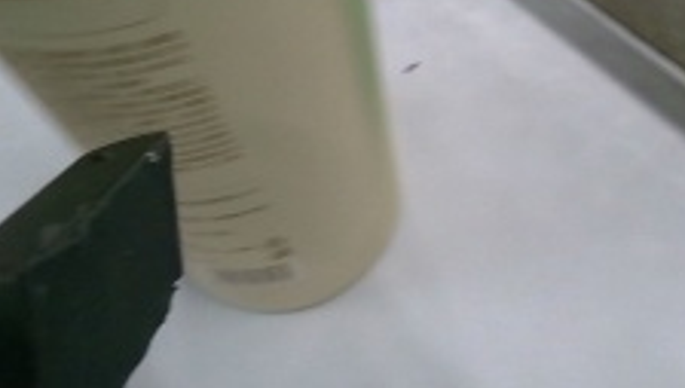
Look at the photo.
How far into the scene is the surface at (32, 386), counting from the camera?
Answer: 2.6 inches or so.
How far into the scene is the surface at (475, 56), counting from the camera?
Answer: 10.1 inches or so.
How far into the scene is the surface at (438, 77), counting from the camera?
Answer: 9.9 inches or so.
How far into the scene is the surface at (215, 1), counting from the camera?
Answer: 4.1 inches or so.
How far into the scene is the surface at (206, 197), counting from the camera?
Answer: 5.9 inches or so.
